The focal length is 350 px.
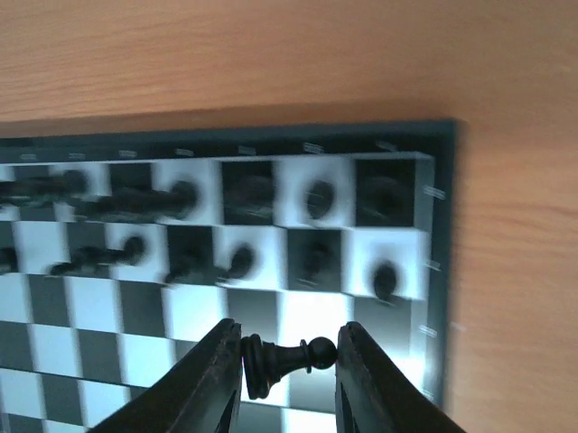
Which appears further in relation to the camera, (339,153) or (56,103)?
(56,103)

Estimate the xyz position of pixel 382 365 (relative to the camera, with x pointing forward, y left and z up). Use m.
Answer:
(0.067, -0.018, -0.029)

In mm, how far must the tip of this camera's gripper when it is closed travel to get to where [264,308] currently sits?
83

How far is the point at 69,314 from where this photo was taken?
0.205m

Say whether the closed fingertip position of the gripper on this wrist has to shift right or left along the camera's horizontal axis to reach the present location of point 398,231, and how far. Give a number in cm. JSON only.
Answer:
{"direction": "right", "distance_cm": 4.7}

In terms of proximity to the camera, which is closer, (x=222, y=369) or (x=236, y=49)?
(x=222, y=369)

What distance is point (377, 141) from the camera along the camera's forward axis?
15.1 centimetres

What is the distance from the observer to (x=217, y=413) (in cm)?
7.4

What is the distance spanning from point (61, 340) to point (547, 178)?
0.892 feet

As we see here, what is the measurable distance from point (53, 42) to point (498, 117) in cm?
23.5

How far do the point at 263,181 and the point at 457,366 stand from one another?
0.134 metres

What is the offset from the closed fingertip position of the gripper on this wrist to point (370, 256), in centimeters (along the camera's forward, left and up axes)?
(6.4, -3.6, 1.4)

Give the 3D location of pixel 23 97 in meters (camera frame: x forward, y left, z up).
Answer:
(0.208, 0.157, 0.070)

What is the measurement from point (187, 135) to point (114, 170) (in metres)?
0.046

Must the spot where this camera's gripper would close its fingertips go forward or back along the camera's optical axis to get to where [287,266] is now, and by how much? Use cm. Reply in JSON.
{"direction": "forward", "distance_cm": 7.4}

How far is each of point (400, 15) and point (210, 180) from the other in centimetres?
11.5

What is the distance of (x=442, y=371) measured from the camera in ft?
0.535

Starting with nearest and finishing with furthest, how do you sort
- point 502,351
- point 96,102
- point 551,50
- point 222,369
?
point 222,369, point 551,50, point 502,351, point 96,102

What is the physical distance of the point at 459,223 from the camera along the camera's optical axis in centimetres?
16.5

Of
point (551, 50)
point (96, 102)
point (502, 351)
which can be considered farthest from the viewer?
point (96, 102)

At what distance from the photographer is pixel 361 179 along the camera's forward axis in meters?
0.155

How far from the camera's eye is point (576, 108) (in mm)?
147

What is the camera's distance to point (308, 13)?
0.165 metres

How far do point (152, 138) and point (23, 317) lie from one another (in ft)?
0.469

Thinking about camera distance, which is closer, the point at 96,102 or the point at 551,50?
the point at 551,50

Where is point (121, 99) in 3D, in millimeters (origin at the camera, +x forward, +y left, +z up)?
(194, 92, 64)

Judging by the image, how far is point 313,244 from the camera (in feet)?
0.540
